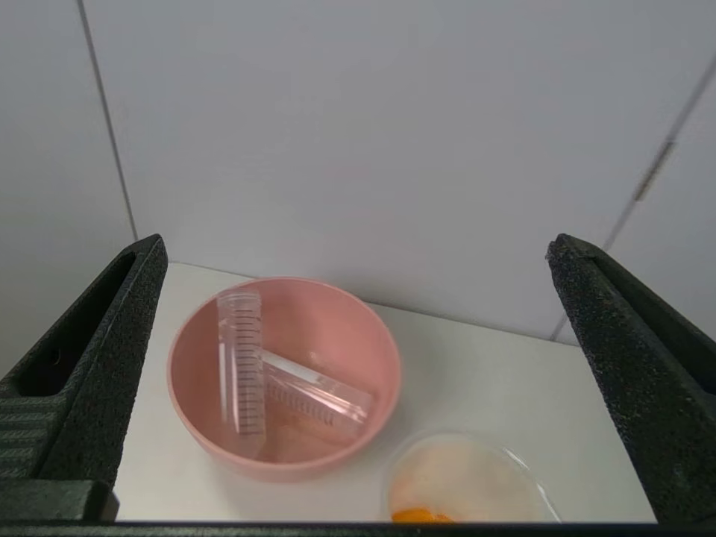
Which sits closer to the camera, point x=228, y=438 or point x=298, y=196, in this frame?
Point x=228, y=438.
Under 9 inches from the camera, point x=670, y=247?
No.
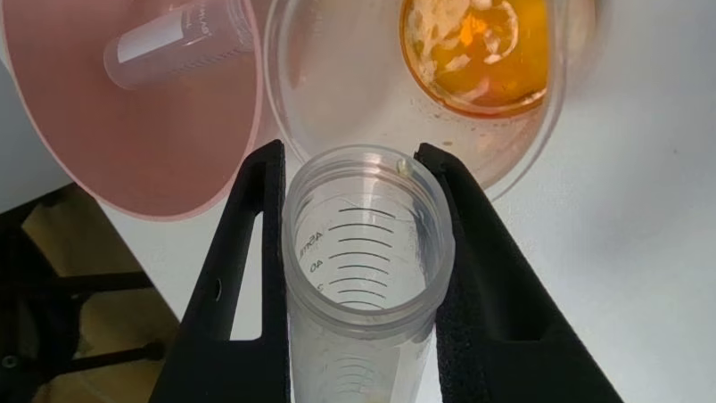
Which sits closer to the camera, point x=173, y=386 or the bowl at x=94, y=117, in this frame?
Point x=173, y=386.
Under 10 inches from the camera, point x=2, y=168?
No.
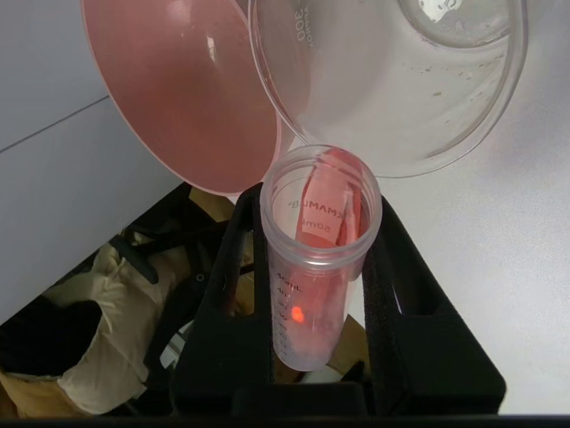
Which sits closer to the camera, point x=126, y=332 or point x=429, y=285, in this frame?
Point x=429, y=285.
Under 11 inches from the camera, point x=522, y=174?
Yes.
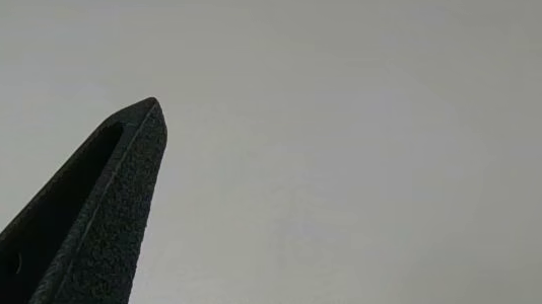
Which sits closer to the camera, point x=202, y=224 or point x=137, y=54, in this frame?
Point x=202, y=224.
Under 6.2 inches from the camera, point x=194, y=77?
No.
